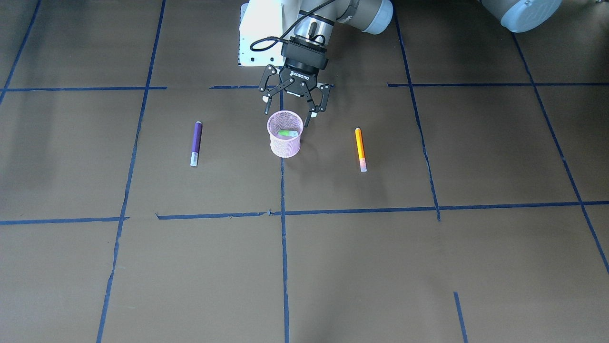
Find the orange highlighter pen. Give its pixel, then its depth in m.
(361, 152), 0.911 m
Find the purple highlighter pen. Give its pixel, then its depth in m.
(198, 128), 0.918 m
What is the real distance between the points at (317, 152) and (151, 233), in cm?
46.9
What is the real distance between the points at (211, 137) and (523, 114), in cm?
93.6
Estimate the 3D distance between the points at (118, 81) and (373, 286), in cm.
91.7
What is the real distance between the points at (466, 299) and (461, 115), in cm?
52.5
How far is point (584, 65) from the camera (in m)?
1.09
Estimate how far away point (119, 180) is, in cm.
85.1
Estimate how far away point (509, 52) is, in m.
1.10
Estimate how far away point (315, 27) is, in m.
0.63
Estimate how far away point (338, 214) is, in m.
0.84
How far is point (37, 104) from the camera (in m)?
0.93
